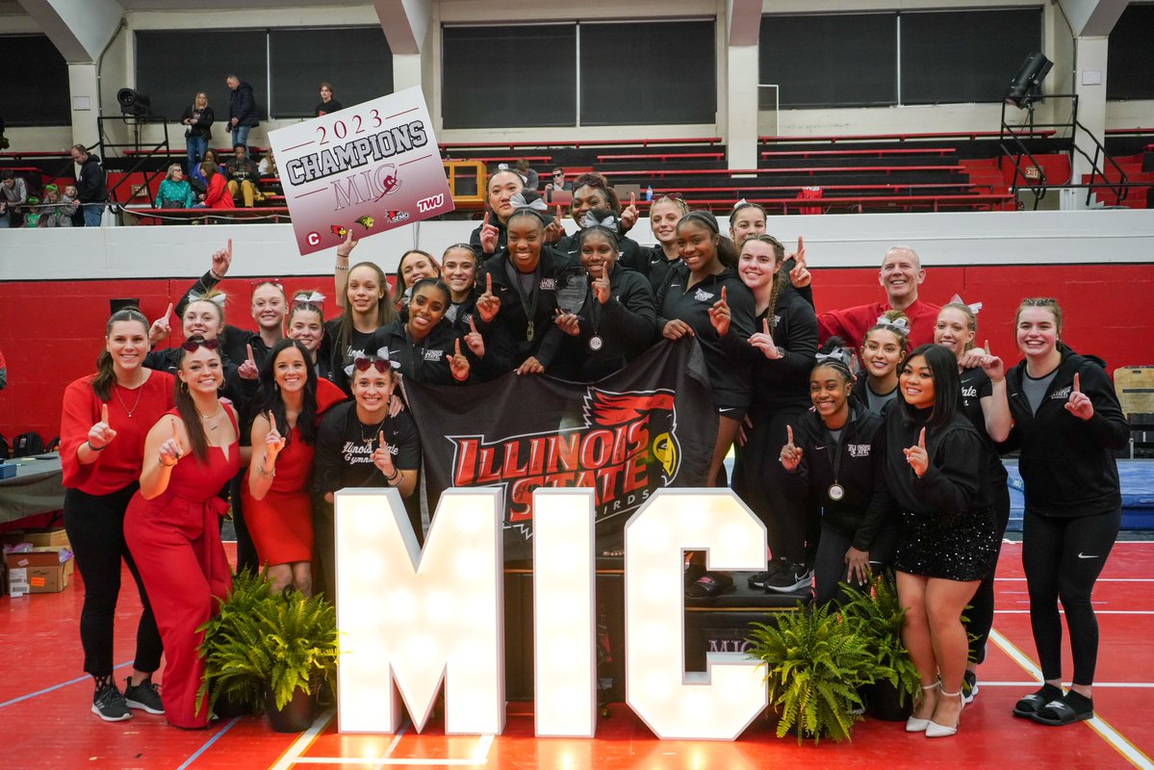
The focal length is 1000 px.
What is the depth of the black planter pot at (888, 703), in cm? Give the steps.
Edges: (863, 699), (913, 699)
Physical size ≈ 24.6 cm
Size in the image = 913 - 863 = 50 px
Depth = focal length · physical size / size in the image = 1000 · 24.6 / 50 = 492.0 cm
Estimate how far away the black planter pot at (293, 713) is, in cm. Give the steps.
Edges: (265, 710), (316, 710)
Physical size ≈ 24.6 cm
Size in the image = 316 - 265 = 51 px
Depth = focal length · physical size / size in the image = 1000 · 24.6 / 51 = 482.4 cm
